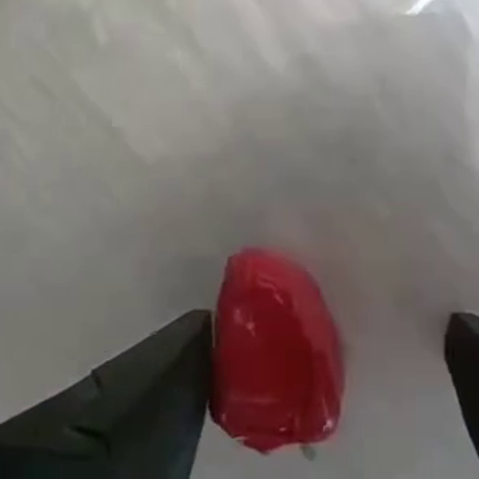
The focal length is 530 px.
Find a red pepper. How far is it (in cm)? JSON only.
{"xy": [275, 351], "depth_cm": 9.2}
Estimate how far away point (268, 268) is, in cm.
9.5
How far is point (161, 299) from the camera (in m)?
0.115
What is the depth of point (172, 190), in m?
0.107
